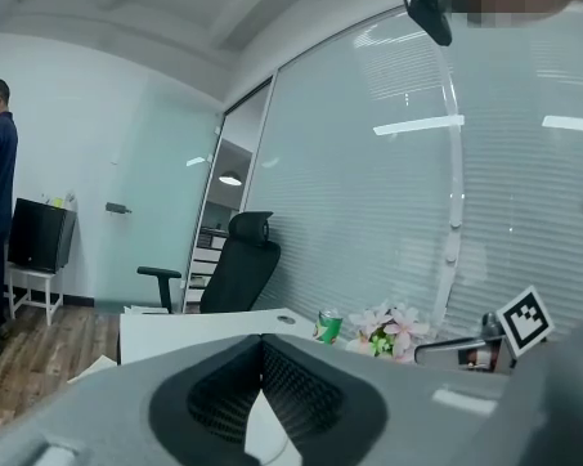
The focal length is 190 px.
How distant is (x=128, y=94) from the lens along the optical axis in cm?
123.9

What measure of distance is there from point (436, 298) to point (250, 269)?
0.702 metres

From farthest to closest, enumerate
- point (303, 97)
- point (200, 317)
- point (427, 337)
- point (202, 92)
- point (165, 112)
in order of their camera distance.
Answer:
1. point (202, 92)
2. point (165, 112)
3. point (303, 97)
4. point (200, 317)
5. point (427, 337)

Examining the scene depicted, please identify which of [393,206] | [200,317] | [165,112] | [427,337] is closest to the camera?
[427,337]

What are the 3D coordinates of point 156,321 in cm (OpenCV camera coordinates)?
(-34.6, 23.1, 40.2)

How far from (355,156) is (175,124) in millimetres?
1832

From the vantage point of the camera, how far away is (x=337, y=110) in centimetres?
87.6

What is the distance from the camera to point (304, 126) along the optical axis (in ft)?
3.330

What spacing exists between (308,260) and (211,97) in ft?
7.192

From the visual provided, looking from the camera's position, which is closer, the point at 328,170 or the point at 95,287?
the point at 328,170

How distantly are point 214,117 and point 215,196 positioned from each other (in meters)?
0.915

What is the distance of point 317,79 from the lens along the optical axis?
101.2 cm

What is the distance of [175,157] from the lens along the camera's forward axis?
166.6cm

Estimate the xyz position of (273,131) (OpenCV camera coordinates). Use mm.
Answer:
(-105, -669, 1203)

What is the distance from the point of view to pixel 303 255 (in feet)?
2.863

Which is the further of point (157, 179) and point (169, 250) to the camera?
point (169, 250)

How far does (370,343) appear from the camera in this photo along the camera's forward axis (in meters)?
0.335

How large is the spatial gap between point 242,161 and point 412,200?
1.581 metres

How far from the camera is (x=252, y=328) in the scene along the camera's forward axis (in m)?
0.529

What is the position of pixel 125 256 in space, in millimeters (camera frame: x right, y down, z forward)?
(-1537, 213, 1412)

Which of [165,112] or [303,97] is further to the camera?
[165,112]

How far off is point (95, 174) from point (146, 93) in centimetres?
94.7

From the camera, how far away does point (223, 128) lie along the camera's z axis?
199.6 centimetres
